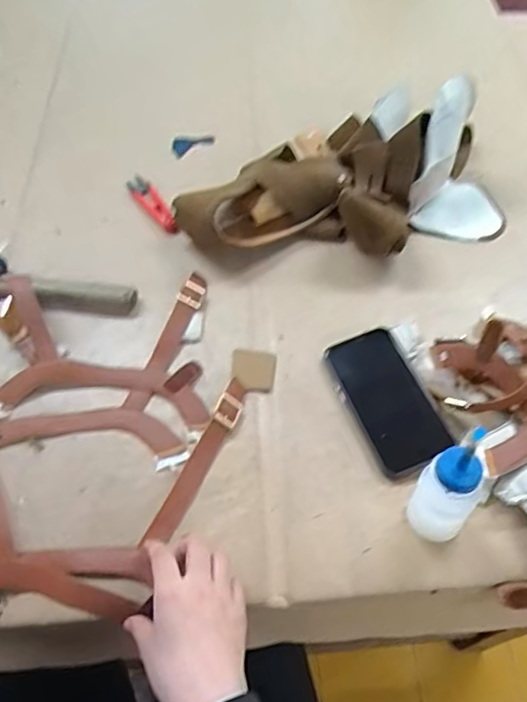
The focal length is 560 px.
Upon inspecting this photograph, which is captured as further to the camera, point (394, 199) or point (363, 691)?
point (363, 691)

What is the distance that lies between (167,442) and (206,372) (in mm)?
89

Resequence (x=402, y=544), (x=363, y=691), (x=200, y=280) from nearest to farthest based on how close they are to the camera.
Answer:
(x=402, y=544)
(x=200, y=280)
(x=363, y=691)

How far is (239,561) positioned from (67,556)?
15.0 cm

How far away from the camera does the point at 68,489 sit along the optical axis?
0.53 meters

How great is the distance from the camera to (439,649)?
1035 mm

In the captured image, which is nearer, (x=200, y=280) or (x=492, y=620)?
(x=492, y=620)

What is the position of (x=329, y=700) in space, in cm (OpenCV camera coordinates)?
(12.5, 65.8, 98.3)

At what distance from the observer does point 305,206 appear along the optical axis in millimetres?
700

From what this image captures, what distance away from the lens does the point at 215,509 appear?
508 mm

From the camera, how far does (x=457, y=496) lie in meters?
0.41

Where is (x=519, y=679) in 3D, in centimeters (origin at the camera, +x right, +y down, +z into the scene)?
(48.4, 62.3, 96.9)

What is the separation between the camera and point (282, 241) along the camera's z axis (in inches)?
26.91

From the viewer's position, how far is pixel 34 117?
0.92 meters

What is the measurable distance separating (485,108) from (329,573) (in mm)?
715

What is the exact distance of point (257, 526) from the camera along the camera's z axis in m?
0.50

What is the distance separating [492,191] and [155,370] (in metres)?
0.48

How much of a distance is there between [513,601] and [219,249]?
0.47 m

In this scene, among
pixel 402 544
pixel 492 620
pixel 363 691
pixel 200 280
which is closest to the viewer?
pixel 402 544

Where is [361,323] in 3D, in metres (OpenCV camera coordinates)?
(0.108, -0.027, 0.608)

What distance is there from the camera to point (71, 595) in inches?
18.49

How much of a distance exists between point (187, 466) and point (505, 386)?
12.56 inches

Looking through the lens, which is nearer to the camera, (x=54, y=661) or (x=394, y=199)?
(x=54, y=661)
